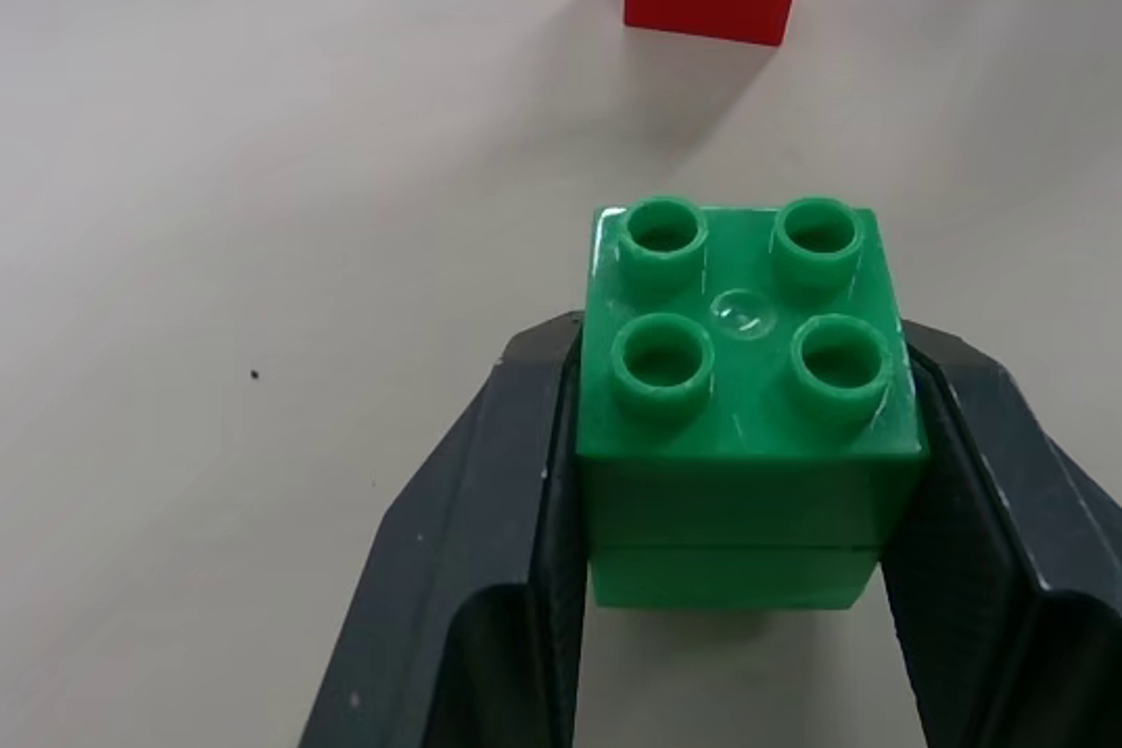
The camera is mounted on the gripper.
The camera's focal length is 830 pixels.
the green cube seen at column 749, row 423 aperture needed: 2.9 centimetres
